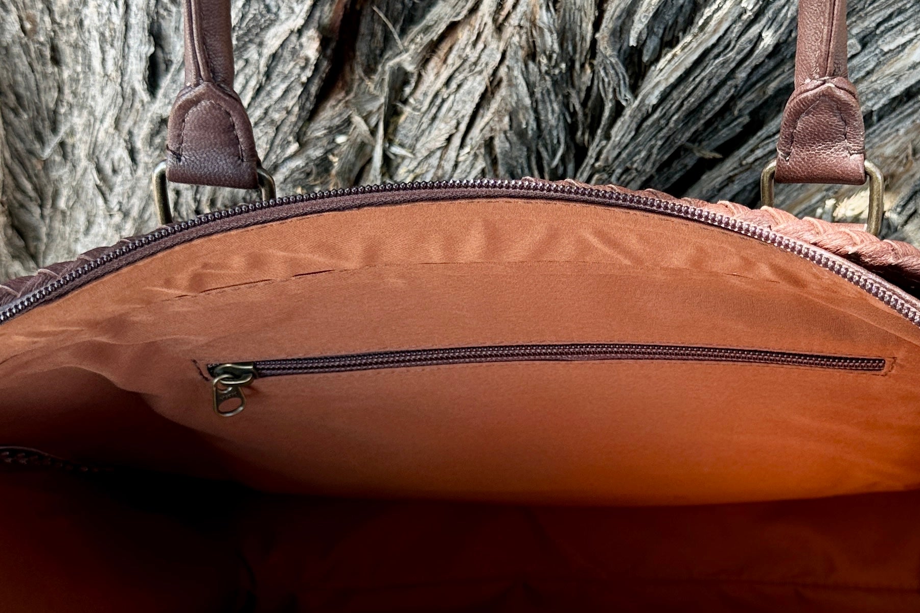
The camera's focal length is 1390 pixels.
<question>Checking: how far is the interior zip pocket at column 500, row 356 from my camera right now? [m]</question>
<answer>Around 0.354 m.</answer>
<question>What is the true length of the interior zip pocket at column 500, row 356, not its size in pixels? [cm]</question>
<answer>About 17.2 cm.</answer>
